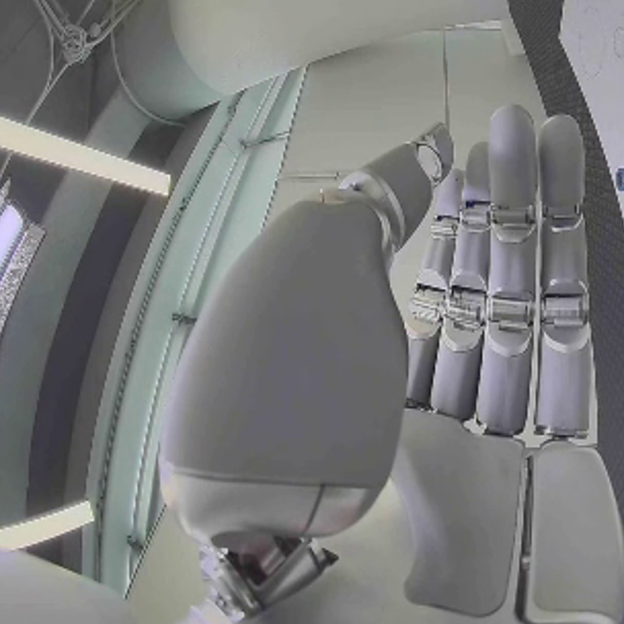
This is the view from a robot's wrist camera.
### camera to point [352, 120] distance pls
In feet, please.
4 ft.

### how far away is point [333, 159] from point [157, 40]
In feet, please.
4 ft.

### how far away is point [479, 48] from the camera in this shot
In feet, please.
3 ft.

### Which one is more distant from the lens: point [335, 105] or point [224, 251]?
Point [224, 251].

